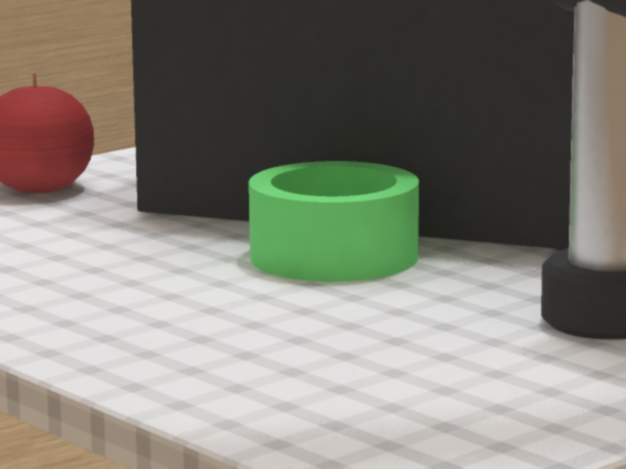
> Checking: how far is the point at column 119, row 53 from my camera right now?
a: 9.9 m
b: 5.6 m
b
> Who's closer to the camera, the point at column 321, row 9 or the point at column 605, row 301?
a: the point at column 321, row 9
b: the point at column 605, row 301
b
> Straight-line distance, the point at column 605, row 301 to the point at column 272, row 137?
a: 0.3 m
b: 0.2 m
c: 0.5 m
a
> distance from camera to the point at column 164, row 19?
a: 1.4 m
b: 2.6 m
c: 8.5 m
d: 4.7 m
a
